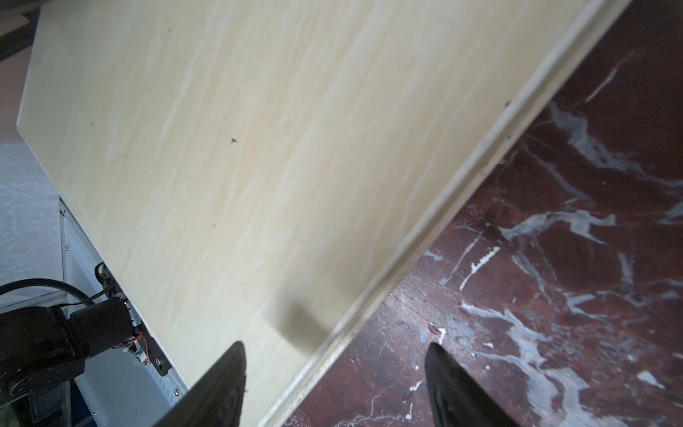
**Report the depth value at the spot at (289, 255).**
Roughly 4.0 in

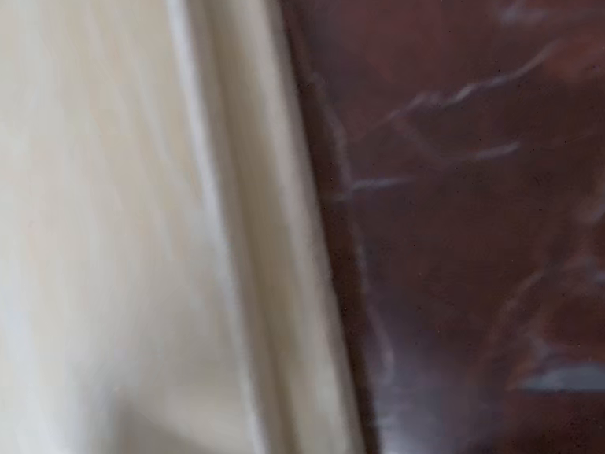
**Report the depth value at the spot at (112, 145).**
Roughly 3.4 in

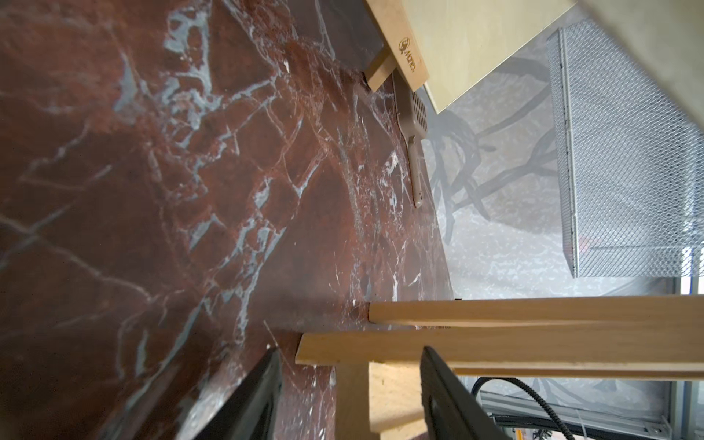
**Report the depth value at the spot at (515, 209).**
Roughly 19.9 in

